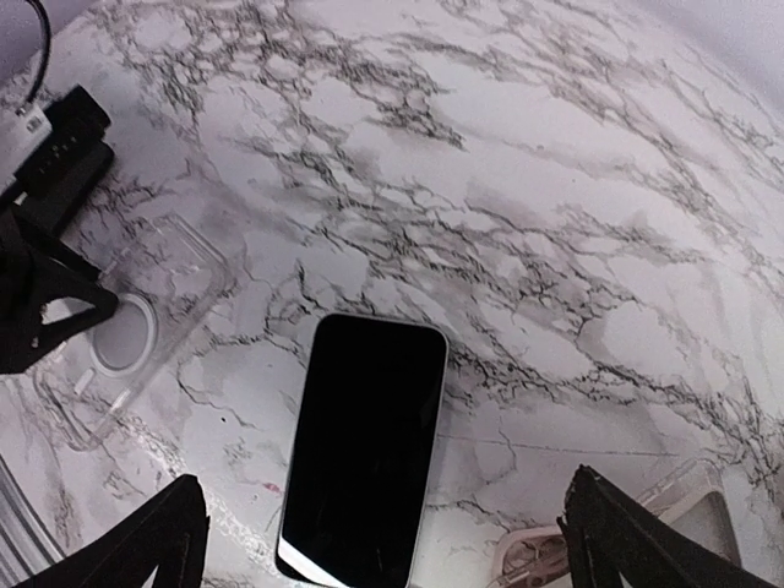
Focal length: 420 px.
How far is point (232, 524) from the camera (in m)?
0.195
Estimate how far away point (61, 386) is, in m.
0.221
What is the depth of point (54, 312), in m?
0.249
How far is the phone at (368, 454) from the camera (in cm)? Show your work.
Actual span ≈ 6.9 cm
Endpoints: (294, 442), (429, 464)
Span in pixels = √((429 − 294)² + (464 − 442)²) = 137 px
Depth = focal length × actual span / span in pixels = 420 × 6.9 / 137 = 21.2 cm
